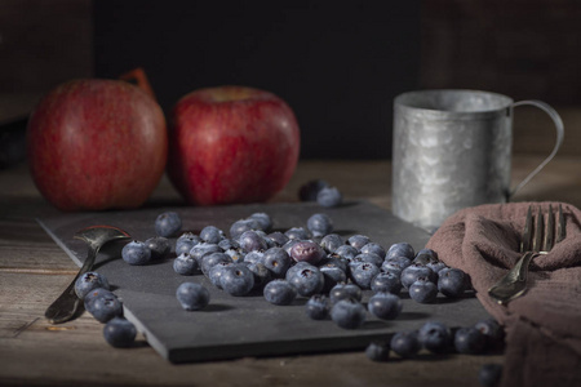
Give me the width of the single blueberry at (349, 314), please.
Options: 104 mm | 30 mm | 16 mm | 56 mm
16 mm

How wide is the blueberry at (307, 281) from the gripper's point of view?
17 mm

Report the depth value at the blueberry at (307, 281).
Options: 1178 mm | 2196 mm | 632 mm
632 mm

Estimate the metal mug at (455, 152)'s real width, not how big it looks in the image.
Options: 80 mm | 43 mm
80 mm

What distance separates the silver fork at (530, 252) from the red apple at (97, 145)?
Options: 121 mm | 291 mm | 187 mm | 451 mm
291 mm

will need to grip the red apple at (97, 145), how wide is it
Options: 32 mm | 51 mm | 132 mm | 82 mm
82 mm

